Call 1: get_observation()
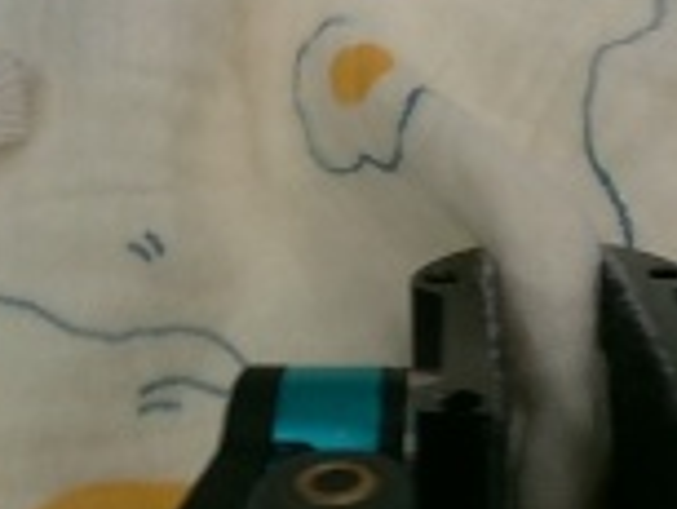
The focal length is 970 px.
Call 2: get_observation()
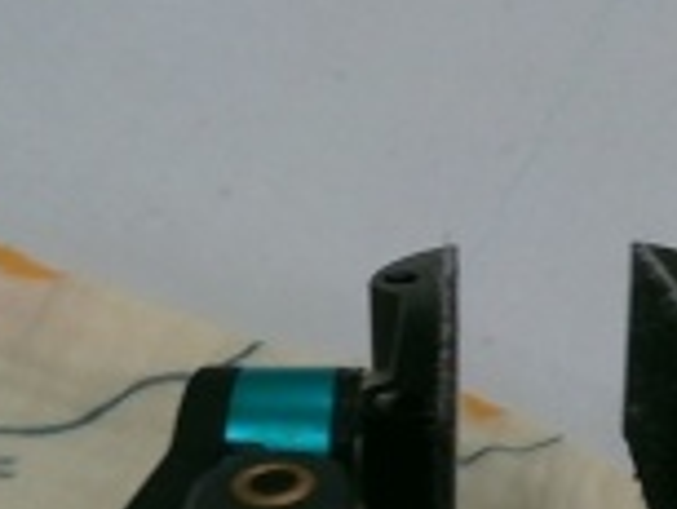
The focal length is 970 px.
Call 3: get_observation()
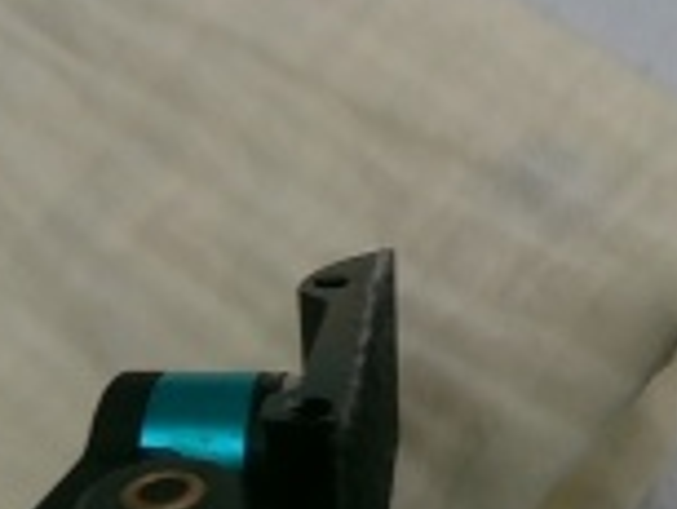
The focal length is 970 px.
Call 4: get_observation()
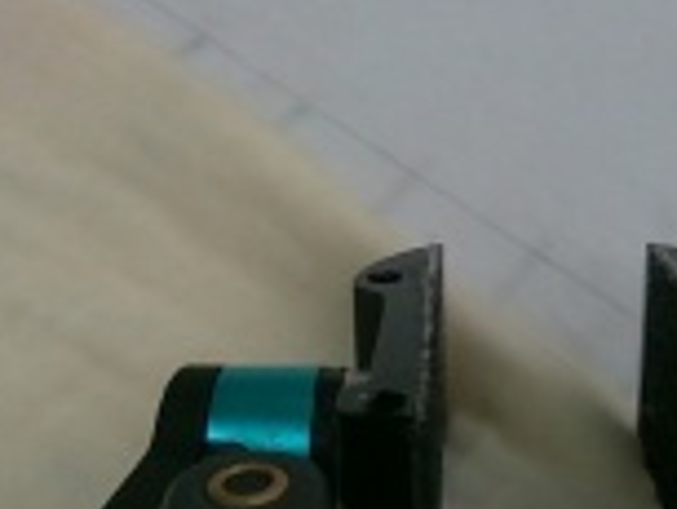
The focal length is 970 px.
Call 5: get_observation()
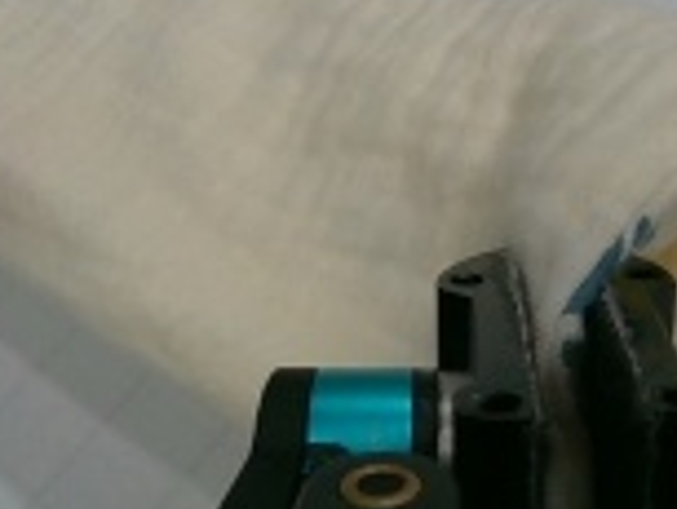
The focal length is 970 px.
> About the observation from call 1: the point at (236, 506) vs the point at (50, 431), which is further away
The point at (50, 431)
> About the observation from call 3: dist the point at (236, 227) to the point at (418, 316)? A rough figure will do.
1 in
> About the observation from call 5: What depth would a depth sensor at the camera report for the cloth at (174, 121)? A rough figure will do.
7 in
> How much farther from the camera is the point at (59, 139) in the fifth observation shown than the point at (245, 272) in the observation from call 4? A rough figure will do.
2 in
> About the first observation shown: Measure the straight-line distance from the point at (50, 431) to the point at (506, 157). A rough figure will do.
2 in
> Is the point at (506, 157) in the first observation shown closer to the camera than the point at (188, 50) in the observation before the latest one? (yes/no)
Yes
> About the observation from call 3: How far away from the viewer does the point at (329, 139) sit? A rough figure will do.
5 in
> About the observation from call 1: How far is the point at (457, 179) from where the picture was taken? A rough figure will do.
4 in
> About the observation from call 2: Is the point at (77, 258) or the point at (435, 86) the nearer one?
The point at (77, 258)
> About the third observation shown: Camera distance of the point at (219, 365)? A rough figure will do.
4 in
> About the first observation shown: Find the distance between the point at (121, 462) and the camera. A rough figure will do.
4 in
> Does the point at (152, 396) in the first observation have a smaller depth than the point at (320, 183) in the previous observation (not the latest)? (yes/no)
Yes
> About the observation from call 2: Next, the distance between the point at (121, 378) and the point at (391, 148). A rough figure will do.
3 in
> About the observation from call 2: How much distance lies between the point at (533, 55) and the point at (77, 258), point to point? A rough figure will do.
4 in
